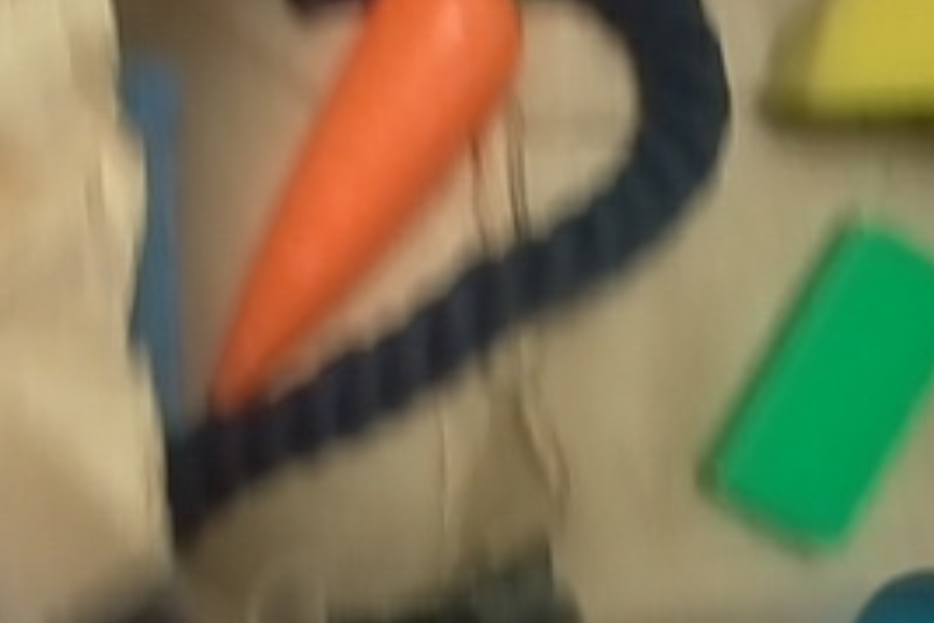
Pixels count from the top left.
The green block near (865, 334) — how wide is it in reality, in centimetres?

3.1

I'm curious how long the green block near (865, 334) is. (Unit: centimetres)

6.1

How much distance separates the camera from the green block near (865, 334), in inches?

8.8

